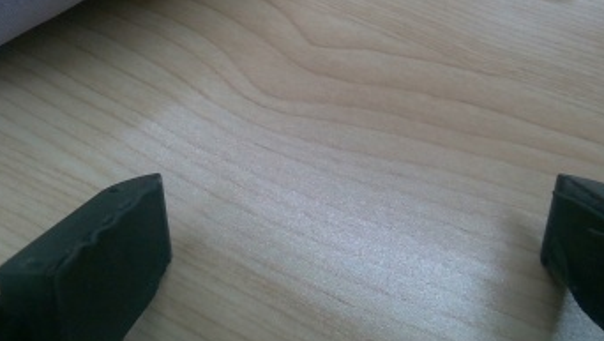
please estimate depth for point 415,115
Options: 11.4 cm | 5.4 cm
11.4 cm
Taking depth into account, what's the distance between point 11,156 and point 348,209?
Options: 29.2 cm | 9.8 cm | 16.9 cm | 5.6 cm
9.8 cm
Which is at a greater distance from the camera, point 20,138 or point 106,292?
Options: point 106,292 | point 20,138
point 20,138
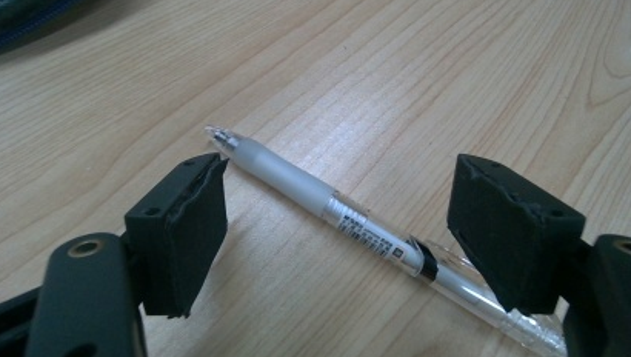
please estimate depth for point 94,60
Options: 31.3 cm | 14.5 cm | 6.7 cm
14.5 cm
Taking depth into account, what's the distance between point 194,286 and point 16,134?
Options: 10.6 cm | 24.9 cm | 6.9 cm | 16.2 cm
10.6 cm
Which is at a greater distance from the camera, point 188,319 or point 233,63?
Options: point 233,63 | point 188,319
point 233,63
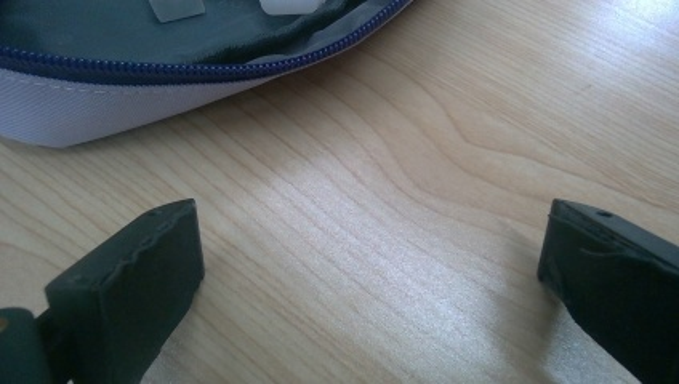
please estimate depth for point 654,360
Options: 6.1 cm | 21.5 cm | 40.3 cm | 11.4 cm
6.1 cm
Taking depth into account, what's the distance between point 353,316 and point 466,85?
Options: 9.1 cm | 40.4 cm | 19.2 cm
9.1 cm
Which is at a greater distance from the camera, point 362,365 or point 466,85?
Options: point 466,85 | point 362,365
point 466,85
